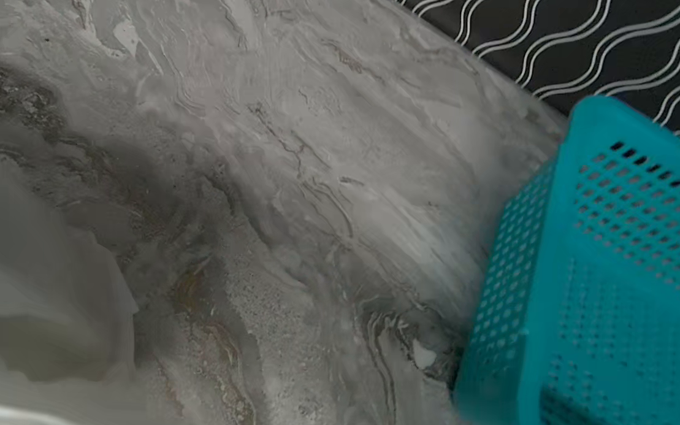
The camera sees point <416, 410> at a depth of thirty-four centimetres.
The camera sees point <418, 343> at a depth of thirty-six centimetres.
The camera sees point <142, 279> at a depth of twenty-seven centimetres.
